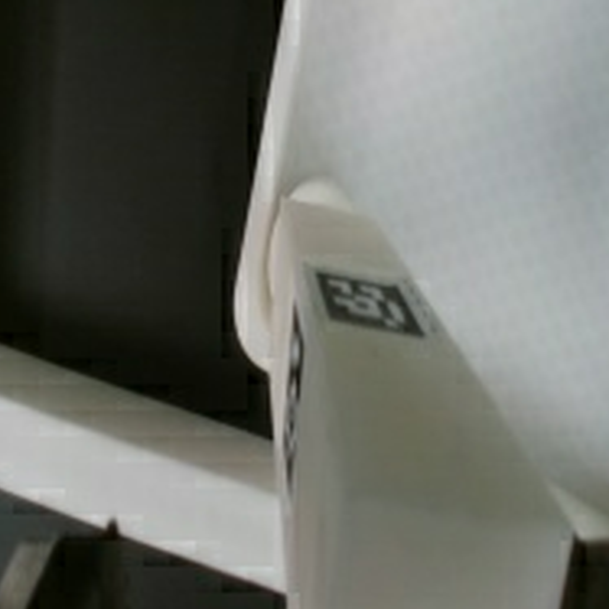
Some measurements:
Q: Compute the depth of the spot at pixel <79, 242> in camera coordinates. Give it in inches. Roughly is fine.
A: 8 in
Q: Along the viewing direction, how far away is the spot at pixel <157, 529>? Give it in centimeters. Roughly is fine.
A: 19 cm
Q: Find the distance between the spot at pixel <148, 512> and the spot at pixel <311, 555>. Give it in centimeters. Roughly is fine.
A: 12 cm
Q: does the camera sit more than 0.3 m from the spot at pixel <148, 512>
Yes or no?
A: no
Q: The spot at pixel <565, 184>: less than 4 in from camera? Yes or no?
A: no
